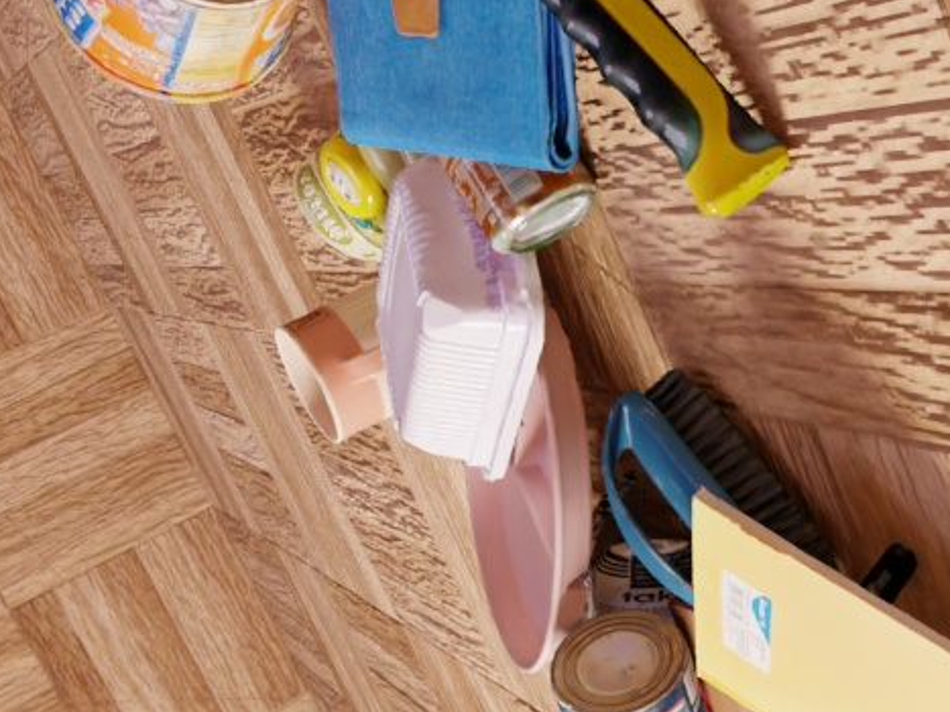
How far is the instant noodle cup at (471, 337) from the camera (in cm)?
98.5
